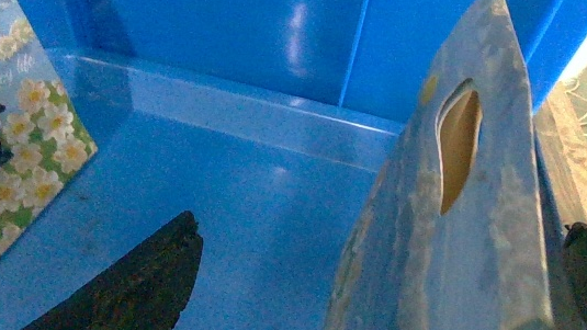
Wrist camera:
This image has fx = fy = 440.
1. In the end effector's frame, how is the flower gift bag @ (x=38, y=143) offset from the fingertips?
Left by 17.4 cm, down by 5.5 cm, forward by 12.0 cm
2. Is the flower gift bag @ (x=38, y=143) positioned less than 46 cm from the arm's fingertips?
Yes
